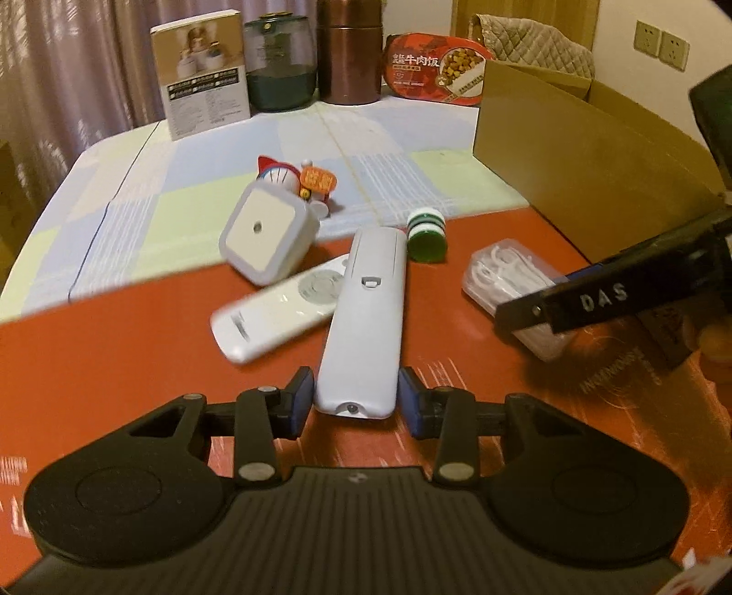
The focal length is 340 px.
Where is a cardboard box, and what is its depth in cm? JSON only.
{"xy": [611, 174], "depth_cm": 20.8}
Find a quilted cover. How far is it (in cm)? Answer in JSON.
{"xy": [527, 42], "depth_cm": 54.1}
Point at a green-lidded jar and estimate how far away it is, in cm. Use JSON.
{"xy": [425, 224], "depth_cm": 24.7}
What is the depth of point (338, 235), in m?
0.28
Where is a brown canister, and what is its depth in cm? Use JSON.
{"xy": [349, 25], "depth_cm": 41.6}
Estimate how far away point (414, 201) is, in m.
0.32
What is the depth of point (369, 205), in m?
0.31
